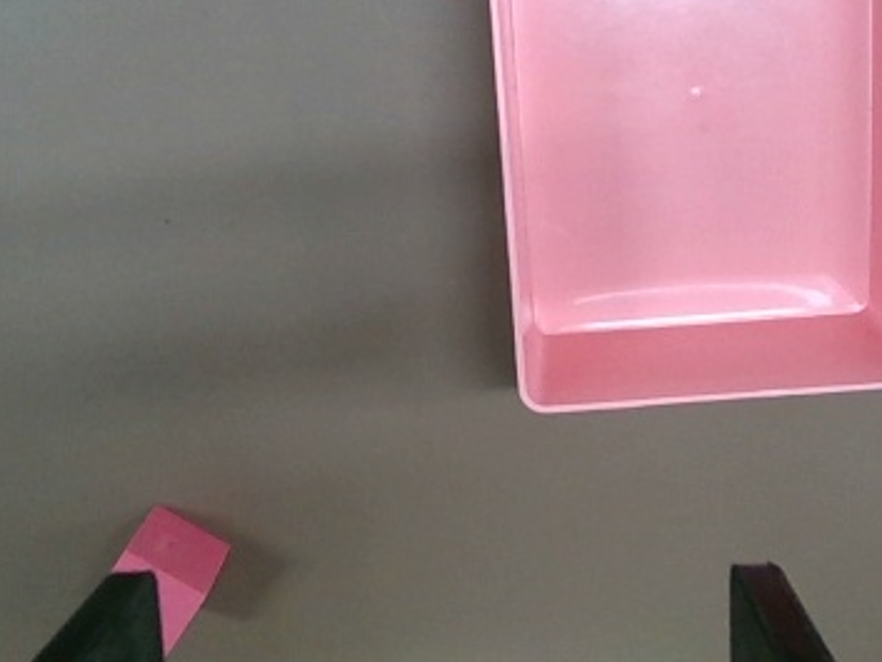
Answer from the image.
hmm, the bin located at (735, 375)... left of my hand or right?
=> Right
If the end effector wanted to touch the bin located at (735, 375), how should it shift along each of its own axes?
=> Right 14.5 cm; down 7.2 cm; forward 39.1 cm
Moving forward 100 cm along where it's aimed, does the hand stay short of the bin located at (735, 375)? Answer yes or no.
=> No
